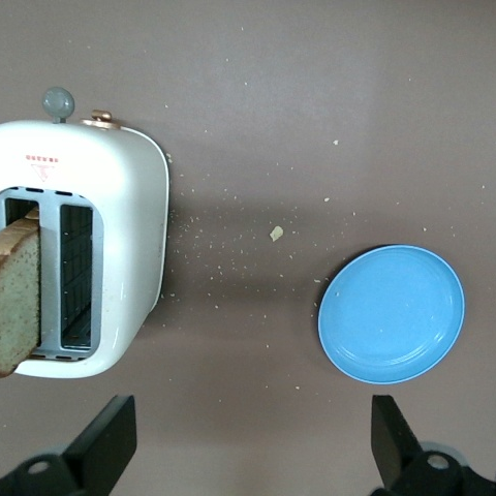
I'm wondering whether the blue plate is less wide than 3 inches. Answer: No.
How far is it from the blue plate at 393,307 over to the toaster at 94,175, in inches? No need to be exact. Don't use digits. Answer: Sixteen inches.
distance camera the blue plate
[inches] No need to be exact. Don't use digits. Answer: Twenty-one inches.
